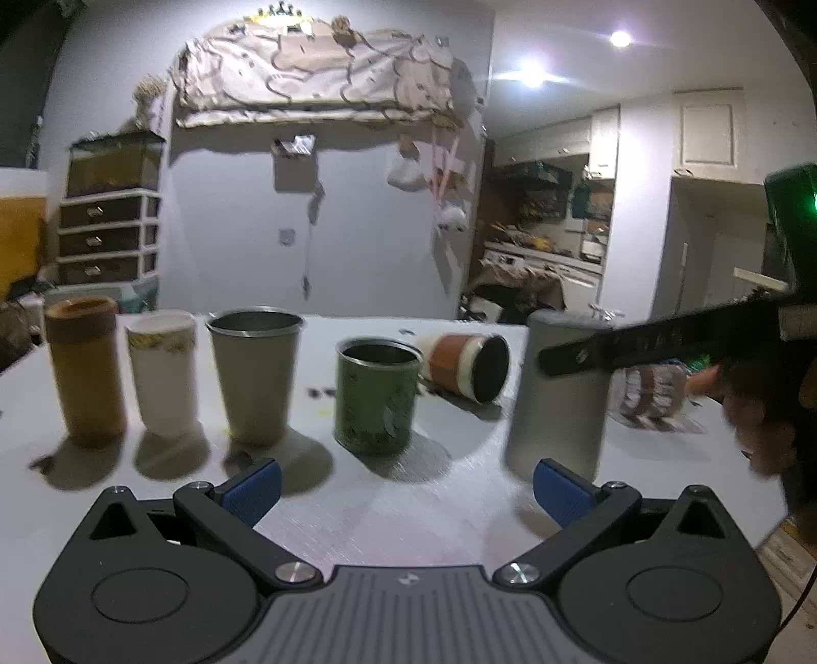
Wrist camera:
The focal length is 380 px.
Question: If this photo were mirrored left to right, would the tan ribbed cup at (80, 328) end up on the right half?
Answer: yes

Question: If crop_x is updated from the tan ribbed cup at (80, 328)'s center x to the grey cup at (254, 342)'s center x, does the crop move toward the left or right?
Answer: right

